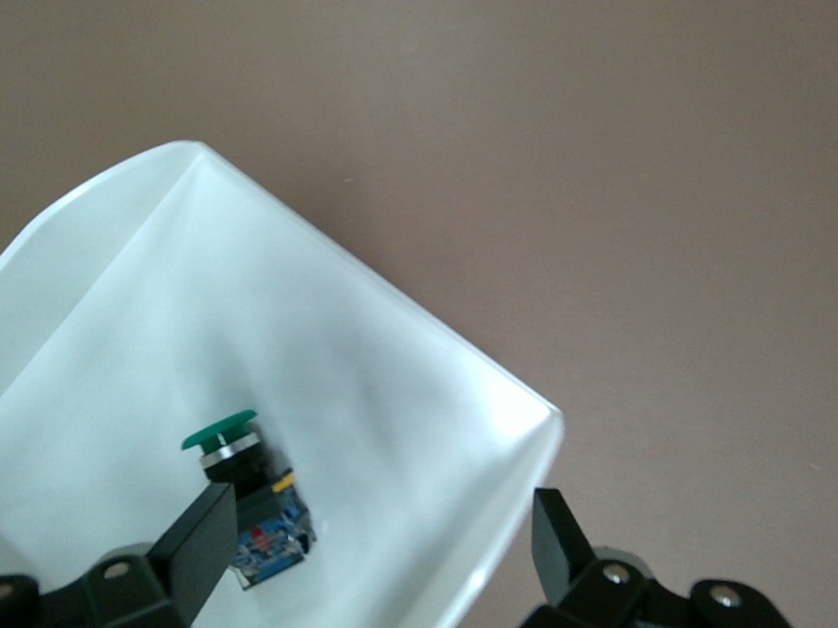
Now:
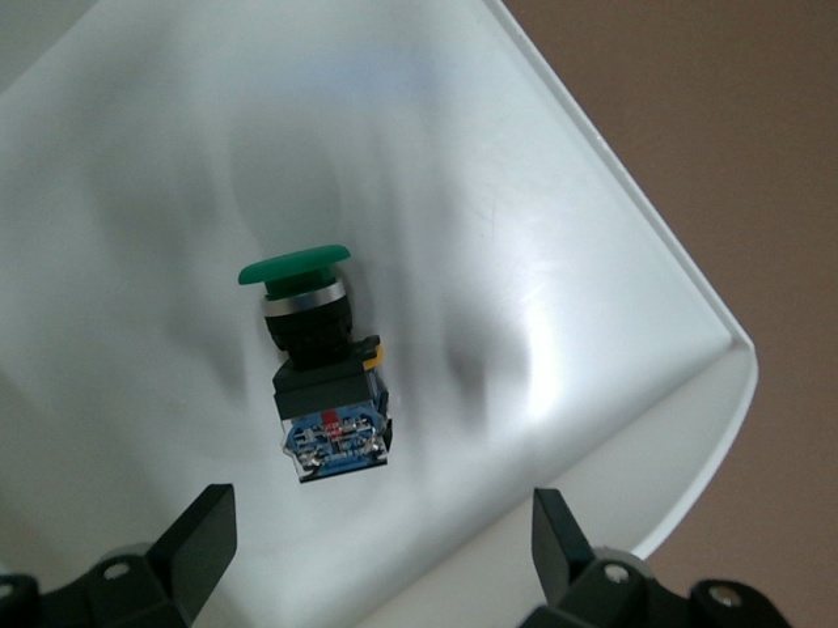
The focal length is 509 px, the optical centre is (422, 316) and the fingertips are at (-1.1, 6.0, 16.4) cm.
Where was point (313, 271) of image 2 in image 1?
[230, 430]
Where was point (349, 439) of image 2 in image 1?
[273, 547]
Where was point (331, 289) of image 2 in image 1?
[246, 439]
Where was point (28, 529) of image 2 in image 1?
out of view
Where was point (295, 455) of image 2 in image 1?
[237, 569]
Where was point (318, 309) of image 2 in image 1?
[237, 455]
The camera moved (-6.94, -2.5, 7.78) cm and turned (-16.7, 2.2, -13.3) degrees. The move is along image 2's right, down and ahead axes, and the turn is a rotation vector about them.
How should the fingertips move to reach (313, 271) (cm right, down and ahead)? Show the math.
Match in image 1: (230, 430)
Lens distortion: small
With the camera's turn undone = (230, 430) rotated by (16.7, -2.2, 13.3) degrees = (205, 232)
Disparity in x = 205 − 313 = -108 px
Pixels from centre = 205 − 422 = -217 px
Depth = (focal length × move right − pixels from centre × move ahead) / disparity = (509 × (-6.94) − (-217) × 7.78) / (-108) = (-3532.46 − (-1688.26)) / (-108) = -1844.2 / (-108) = 17.1 cm
Right of the camera = (x − centre x) × depth / focal length = (313 − 422) × 17.1 / 509 = -3.7 cm
Down from the camera = (y − centre y) × depth / focal length = (271 − 316) × 17.1 / 509 = -1.5 cm
From the fingertips = (right, down, depth) − fingertips = (-3.7, -1.5, 17.1) − (-1.1, 6.0, 16.4) = (-2.6, -7.5, 0.7) cm
Between the fingers? no
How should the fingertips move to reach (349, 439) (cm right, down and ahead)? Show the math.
Match in image 1: (273, 547)
Lens distortion: small
With the camera's turn undone = (273, 547) rotated by (16.7, -2.2, 13.3) degrees = (233, 349)
Disparity in x = 233 − 349 = -116 px
Pixels from centre = 233 − 422 = -189 px
Depth = (focal length × move right − pixels from centre × move ahead) / disparity = (509 × (-6.94) − (-189) × 7.78) / (-116) = (-3532.46 − (-1470.42)) / (-116) = -2062.04 / (-116) = 17.8 cm
Right of the camera = (x − centre x) × depth / focal length = (349 − 422) × 17.8 / 509 = -2.6 cm
Down from the camera = (y − centre y) × depth / focal length = (439 − 316) × 17.8 / 509 = 4.3 cm
From the fingertips = (right, down, depth) − fingertips = (-2.6, 4.3, 17.8) − (-1.1, 6.0, 16.4) = (-1.5, -1.7, 1.4) cm
Between the fingers? no
